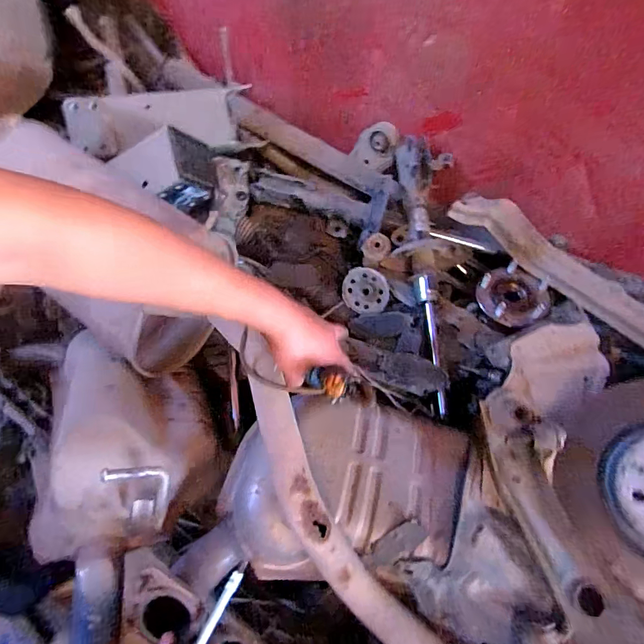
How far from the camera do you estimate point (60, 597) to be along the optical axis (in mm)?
789

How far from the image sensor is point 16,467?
953 millimetres

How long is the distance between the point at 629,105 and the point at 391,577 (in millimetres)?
777

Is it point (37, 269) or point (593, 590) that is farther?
point (593, 590)

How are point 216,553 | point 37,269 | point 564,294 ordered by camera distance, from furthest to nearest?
point 564,294 > point 216,553 > point 37,269

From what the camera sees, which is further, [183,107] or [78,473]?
[183,107]

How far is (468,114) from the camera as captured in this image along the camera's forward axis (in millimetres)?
771

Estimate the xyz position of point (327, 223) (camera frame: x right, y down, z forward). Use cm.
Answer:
(1.2, -22.1, 91.1)

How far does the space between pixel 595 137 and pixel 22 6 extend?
1.564 m

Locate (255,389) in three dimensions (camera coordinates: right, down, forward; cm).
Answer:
(-8.2, 8.3, 50.2)

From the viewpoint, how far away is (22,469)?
0.954m

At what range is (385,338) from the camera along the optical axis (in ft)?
2.619

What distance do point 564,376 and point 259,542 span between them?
1.767 feet

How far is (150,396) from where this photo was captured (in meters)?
0.671

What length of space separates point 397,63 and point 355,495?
791 mm

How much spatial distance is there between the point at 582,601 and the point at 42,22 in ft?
6.065

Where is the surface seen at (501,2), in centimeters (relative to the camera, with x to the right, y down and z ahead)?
(27.8, -49.4, 62.8)

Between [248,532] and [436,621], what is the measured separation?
0.884ft

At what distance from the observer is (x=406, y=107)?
2.745 feet

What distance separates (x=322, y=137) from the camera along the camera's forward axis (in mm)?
990

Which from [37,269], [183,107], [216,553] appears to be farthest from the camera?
[183,107]

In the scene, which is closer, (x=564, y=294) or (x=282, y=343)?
(x=282, y=343)

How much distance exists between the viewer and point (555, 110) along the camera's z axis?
2.248 ft
